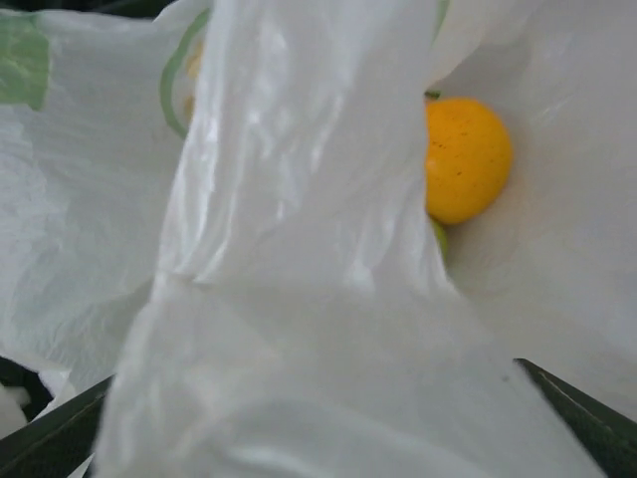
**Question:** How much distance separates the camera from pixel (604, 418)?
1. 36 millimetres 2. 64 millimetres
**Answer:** 2. 64 millimetres

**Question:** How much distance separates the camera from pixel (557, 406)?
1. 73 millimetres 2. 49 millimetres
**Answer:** 1. 73 millimetres

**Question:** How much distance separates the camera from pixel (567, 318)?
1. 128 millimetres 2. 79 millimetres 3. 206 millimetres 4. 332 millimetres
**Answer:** 3. 206 millimetres

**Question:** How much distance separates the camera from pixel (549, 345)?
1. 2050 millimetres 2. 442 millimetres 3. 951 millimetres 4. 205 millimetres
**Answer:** 4. 205 millimetres

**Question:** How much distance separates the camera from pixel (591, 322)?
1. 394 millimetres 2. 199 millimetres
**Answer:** 2. 199 millimetres

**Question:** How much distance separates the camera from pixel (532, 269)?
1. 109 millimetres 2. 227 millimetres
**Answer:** 2. 227 millimetres

